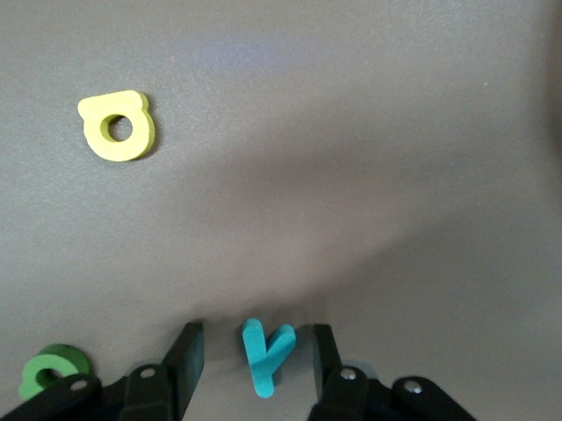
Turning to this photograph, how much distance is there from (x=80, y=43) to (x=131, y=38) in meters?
0.020

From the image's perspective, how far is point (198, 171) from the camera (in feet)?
0.476

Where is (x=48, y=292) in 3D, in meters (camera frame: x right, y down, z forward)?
(-0.100, 0.035, 0.151)

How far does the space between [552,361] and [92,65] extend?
0.241 m

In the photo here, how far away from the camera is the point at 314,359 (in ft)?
0.511

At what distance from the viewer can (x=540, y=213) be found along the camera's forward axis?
154 mm

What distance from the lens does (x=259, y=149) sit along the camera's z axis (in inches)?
5.69

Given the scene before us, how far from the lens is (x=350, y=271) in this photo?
15.5cm

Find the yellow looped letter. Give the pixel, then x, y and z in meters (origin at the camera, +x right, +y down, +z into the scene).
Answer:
[117,126], at (-0.065, -0.033, 0.141)

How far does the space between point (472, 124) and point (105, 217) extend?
15.7cm

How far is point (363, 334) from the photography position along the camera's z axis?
0.160 meters

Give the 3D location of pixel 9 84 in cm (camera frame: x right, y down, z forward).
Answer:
(-10.5, -4.9, 13.7)

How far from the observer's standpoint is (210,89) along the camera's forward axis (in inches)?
5.52

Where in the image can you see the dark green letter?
(49,371)

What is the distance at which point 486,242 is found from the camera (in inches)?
6.10

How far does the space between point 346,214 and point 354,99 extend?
47 mm

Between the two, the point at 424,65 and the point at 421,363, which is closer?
the point at 424,65
